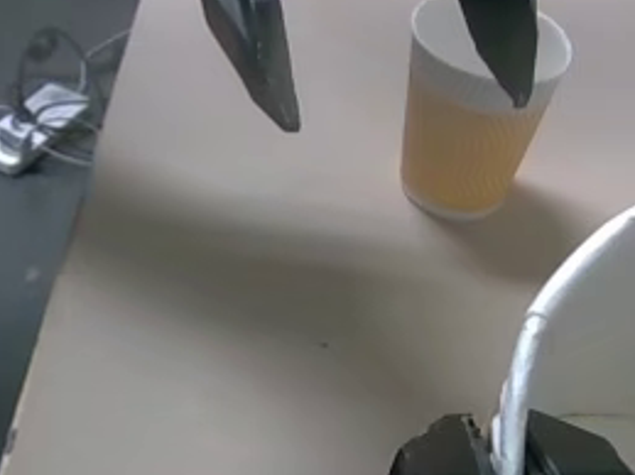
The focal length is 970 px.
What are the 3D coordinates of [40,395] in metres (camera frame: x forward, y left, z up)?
(0.361, 0.102, -0.059)

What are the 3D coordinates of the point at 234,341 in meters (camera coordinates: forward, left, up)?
(0.388, 0.033, -0.042)

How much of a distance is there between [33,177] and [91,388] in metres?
1.300

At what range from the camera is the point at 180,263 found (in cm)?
41.8

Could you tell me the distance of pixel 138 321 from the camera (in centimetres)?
39.1

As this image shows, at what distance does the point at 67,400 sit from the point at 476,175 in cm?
20.3

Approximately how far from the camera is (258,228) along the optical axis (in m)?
0.439

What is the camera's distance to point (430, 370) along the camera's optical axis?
1.267 ft

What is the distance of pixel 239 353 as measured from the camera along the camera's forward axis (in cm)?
38.4

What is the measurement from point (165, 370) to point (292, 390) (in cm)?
4.9

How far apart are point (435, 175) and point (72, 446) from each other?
0.658 feet

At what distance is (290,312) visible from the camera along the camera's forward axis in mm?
403

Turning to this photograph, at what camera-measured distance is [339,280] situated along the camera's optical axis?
420 millimetres

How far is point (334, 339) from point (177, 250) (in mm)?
81

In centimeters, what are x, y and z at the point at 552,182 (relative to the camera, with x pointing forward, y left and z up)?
(48.4, -11.8, 2.7)

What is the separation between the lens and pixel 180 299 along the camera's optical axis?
40.2 centimetres

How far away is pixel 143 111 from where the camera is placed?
491 mm
